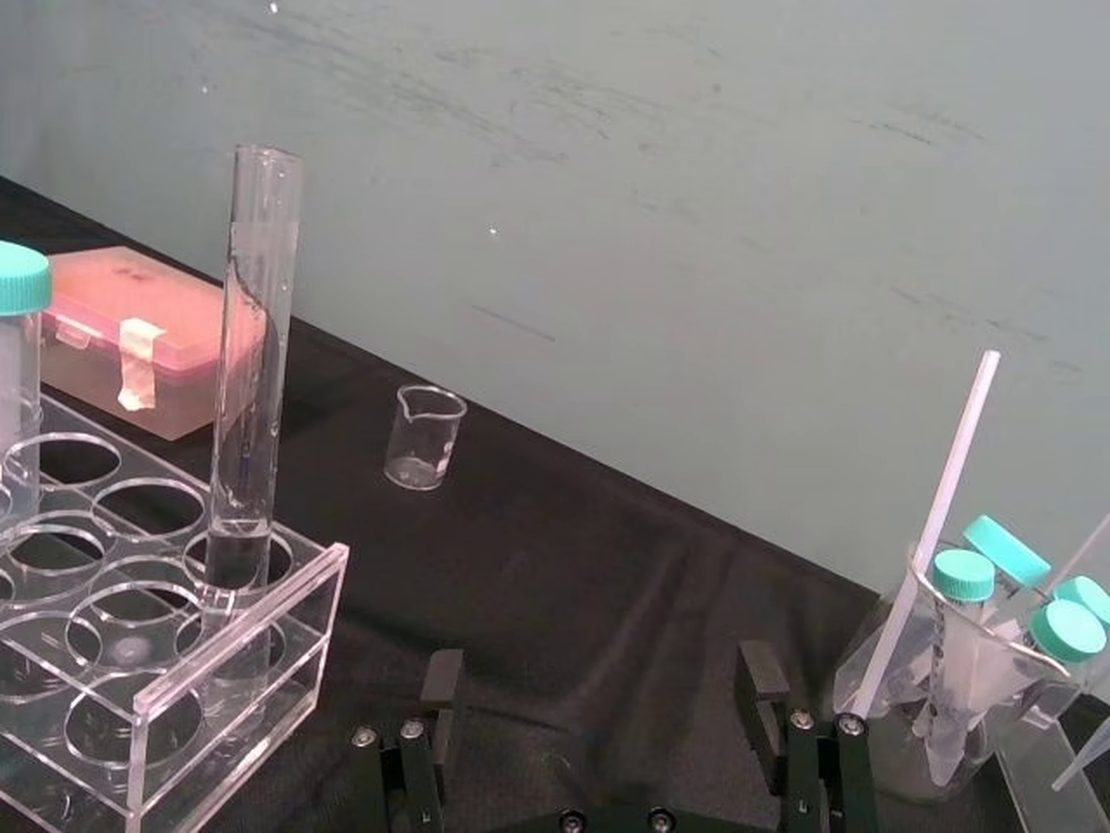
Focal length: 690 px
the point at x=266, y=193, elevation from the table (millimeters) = 175
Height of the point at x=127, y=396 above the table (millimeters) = 19
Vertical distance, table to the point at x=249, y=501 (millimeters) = 81
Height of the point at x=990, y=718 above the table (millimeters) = 51
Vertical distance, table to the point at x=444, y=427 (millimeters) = 43
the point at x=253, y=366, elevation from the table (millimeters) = 125
